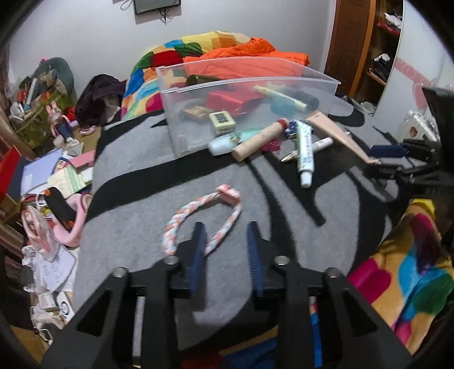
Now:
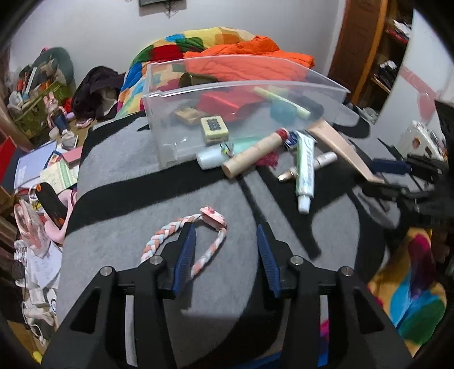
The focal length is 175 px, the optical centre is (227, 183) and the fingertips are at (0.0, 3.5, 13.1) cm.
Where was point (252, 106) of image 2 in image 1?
[254, 102]
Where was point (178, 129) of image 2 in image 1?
[189, 125]
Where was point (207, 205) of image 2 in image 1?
[223, 184]
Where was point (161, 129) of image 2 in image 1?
[174, 123]
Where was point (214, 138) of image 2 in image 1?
[222, 130]
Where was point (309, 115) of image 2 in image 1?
[305, 108]
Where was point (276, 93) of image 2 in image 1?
[275, 89]
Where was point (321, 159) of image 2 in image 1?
[319, 143]
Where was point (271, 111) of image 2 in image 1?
[271, 106]
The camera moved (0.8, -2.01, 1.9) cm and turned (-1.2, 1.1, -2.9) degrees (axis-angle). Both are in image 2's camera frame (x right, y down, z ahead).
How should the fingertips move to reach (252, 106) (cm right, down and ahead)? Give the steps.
In image 1: (254, 102)
Lens distortion: small
With the camera's turn undone = (254, 102) rotated by (1.2, -1.1, 2.9) degrees = (255, 99)
Shift in y = 99 - 106 = -7 px, too small to triangulate
Estimated depth: about 15.6 cm
Right of the camera: about 2.4 cm
Down from the camera: about -7.4 cm
Offset = (right, down, depth) - fingertips = (2.4, -7.4, 15.6) - (0.0, 3.5, 13.1) = (2.4, -10.9, 2.5) cm
Between the fingers? no
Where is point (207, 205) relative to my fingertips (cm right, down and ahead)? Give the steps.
In image 1: (223, 184)
Lens distortion: small
With the camera's turn undone = (223, 184) rotated by (1.2, -1.1, 2.9) degrees = (220, 180)
Shift in y = 180 - 205 = -25 px
Pixels from centre = 180 - 183 = -3 px
Depth = (focal length * move down - pixels from centre * move ahead) / shift = (175 * (-2.01) - (-3) * 1.9) / (-25) = (-351.75 - (-5.7)) / (-25) = -346.05 / (-25) = 13.8 cm
Right of the camera = (x - centre x) * depth / focal length = (207 - 227) * 13.8 / 175 = -1.6 cm
Down from the camera = (y - centre y) * depth / focal length = (205 - 183) * 13.8 / 175 = 1.7 cm
Offset = (right, down, depth) - fingertips = (-1.6, 1.7, 13.8) - (0.0, 3.5, 13.1) = (-1.6, -1.8, 0.7) cm
Between the fingers? maybe
